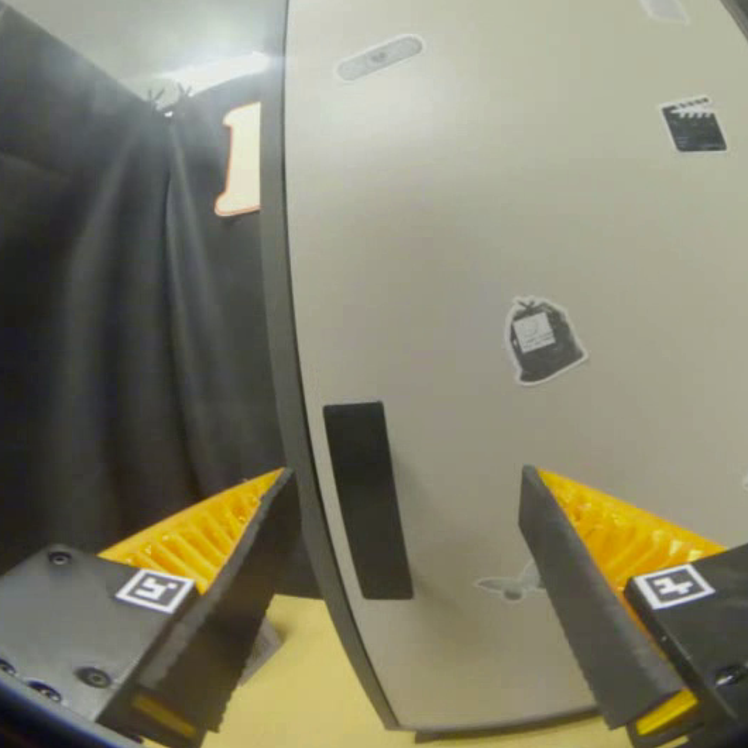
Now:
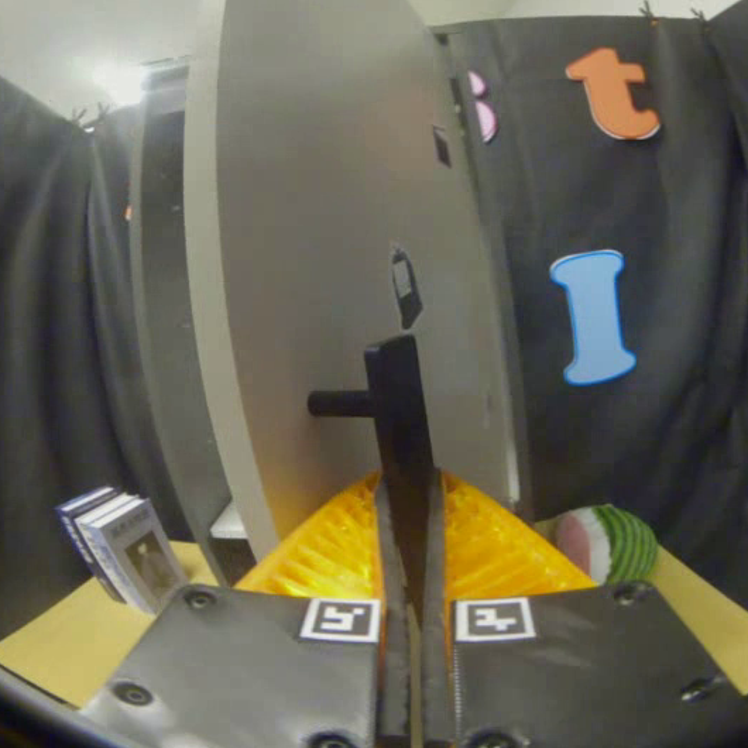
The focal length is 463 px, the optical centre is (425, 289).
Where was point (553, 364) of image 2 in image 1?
hidden
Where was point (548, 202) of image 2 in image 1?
hidden
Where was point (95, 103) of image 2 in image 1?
[175, 84]
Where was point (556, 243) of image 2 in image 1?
out of view
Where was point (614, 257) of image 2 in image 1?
out of view
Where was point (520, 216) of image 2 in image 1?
hidden
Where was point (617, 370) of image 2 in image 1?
out of view
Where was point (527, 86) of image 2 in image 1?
hidden
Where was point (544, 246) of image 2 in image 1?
hidden
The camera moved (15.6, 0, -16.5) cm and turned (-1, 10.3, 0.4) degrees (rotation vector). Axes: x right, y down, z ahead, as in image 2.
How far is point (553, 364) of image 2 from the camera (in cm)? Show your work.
In image 1: hidden, so can't triangulate
Estimated depth ≈ 86.8 cm
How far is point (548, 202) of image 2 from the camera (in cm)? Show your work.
In image 1: hidden, so can't triangulate
Estimated depth ≈ 87.2 cm
